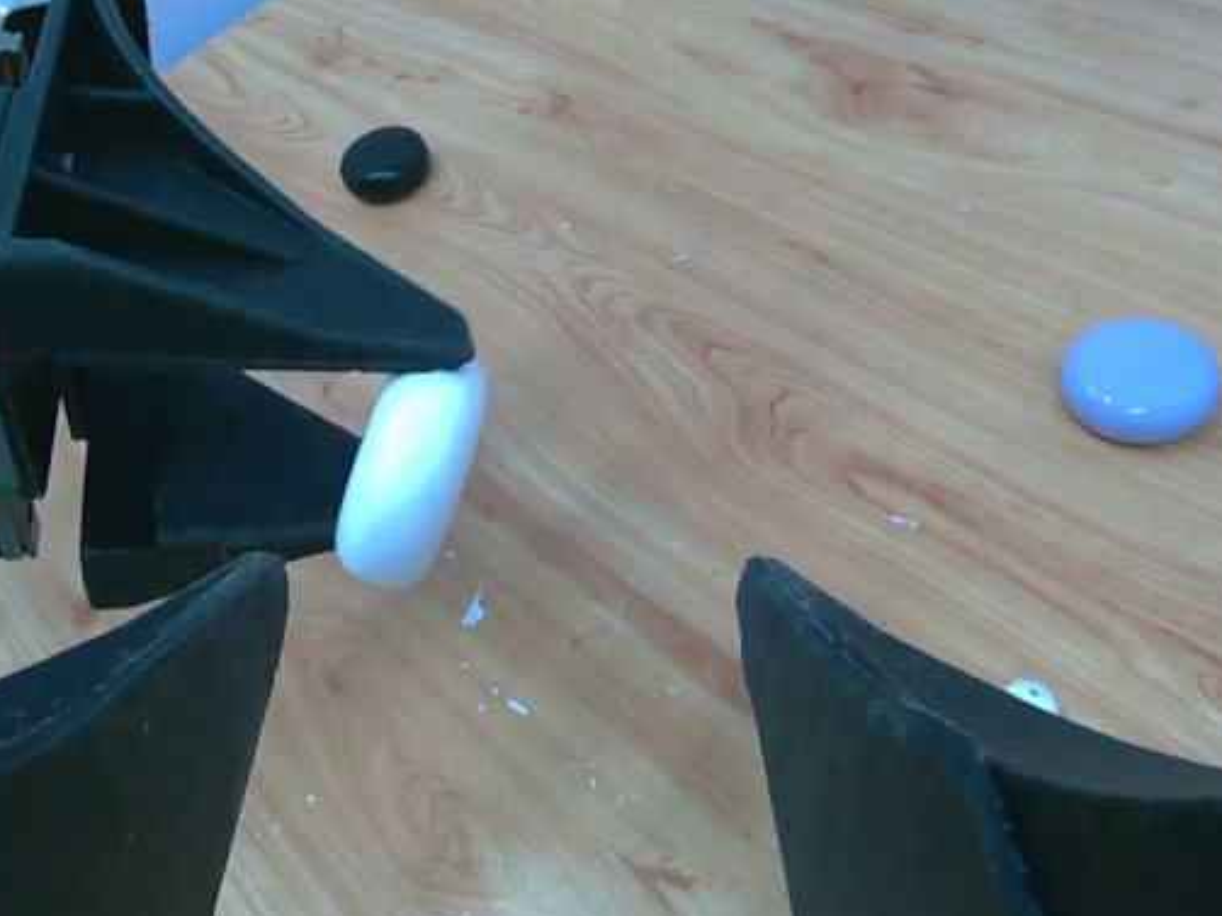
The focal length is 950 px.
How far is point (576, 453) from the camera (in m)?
0.386
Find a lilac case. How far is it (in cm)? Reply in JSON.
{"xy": [1140, 380], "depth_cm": 32.5}
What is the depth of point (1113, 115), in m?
0.426
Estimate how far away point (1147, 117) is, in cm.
42.0
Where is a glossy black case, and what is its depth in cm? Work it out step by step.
Pixel: (385, 164)
Edge pixels: (346, 185), (426, 145)
Size in the image = sqrt((426 - 346)^2 + (185 - 145)^2) = 89 px
Actual size ≈ 4.8 cm
Distance = focal length * actual size / size in the image = 950 * 4.8 / 89 = 51.2 cm
